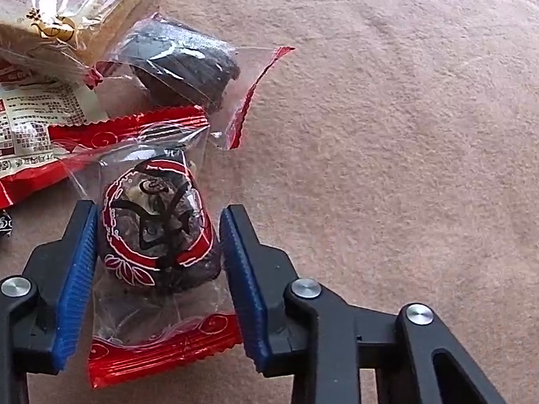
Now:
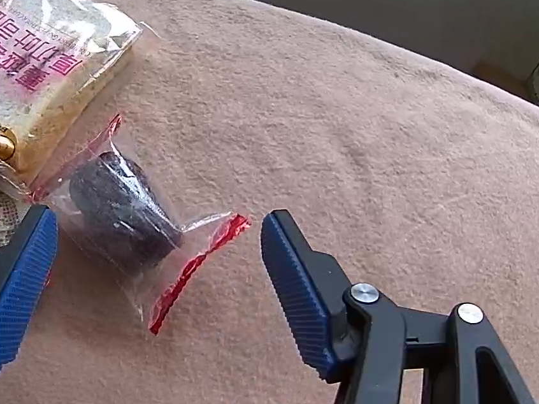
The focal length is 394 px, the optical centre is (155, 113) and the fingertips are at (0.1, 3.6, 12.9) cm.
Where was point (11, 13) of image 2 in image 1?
out of view
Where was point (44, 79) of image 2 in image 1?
out of view
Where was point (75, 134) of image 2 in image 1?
[124, 29]
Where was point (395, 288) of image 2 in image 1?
[441, 130]
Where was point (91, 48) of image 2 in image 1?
out of view
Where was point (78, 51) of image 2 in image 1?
out of view
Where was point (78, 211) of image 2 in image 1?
[138, 75]
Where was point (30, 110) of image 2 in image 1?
[83, 5]
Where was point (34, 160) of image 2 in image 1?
[92, 44]
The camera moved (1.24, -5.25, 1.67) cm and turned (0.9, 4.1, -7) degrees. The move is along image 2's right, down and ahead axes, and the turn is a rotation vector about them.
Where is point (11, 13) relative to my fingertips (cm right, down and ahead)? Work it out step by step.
Same point in image 1: out of view, so can't triangulate
Depth ≈ 19.2 cm
Right of the camera ≈ -7.5 cm
Down from the camera ≈ -5.2 cm
Offset = (right, down, depth) − fingertips = (-7.5, -5.2, 19.2) − (0.1, 3.6, 12.9) = (-7.6, -8.8, 6.3) cm
Between the fingers? no
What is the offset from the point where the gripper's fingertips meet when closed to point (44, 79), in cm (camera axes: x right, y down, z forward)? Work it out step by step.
Same point in image 1: out of view, so can't triangulate
Depth ≈ 17.2 cm
Right of the camera ≈ -5.0 cm
Down from the camera ≈ -1.5 cm
Offset = (right, down, depth) − fingertips = (-5.0, -1.5, 17.2) − (0.1, 3.6, 12.9) = (-5.1, -5.1, 4.3) cm
Between the fingers? no
